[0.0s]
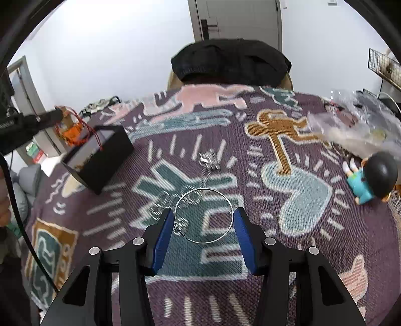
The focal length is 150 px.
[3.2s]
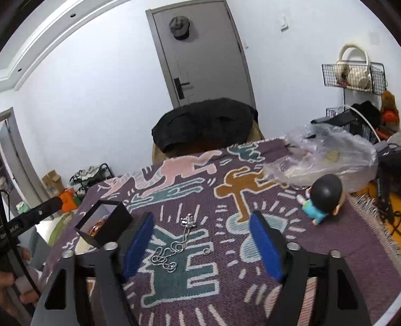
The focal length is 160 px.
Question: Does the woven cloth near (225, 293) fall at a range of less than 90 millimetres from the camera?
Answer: No

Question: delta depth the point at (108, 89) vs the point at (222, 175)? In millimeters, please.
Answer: The depth of the point at (108, 89) exceeds that of the point at (222, 175) by 1012 millimetres.

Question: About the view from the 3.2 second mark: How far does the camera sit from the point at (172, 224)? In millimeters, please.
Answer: From the lens, the point at (172, 224) is about 318 millimetres away.

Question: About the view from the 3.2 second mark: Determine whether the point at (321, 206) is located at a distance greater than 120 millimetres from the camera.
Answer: Yes

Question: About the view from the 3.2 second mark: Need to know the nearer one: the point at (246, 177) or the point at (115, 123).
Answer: Of the point at (246, 177) and the point at (115, 123), the shallower in depth is the point at (246, 177).

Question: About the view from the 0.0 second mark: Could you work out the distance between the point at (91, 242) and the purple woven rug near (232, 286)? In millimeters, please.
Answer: The vector from the point at (91, 242) to the purple woven rug near (232, 286) has a length of 192 millimetres.

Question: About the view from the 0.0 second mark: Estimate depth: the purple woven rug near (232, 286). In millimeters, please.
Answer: The range from the camera to the purple woven rug near (232, 286) is 117 millimetres.

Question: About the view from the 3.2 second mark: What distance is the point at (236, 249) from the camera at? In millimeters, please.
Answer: Relative to the camera, the point at (236, 249) sits at a depth of 230 millimetres.

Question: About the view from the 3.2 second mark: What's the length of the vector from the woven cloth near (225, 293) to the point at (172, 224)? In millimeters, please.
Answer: Measured in 3D, the distance from the woven cloth near (225, 293) to the point at (172, 224) is 184 millimetres.

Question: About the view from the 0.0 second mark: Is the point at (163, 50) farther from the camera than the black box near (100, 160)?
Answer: Yes

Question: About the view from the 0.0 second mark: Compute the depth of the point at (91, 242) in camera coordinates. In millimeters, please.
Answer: In camera coordinates, the point at (91, 242) has a depth of 160 millimetres.

